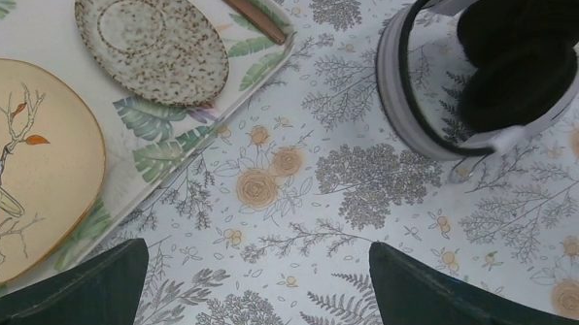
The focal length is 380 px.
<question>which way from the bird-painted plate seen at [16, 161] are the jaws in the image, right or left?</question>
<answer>Right</answer>
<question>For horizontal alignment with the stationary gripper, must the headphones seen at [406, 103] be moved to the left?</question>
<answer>Yes</answer>
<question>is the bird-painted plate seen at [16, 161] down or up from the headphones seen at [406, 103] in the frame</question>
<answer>Down</answer>
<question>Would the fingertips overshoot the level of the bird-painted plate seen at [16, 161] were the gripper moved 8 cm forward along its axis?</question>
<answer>No</answer>
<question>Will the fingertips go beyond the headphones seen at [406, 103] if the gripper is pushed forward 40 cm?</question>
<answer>Yes</answer>
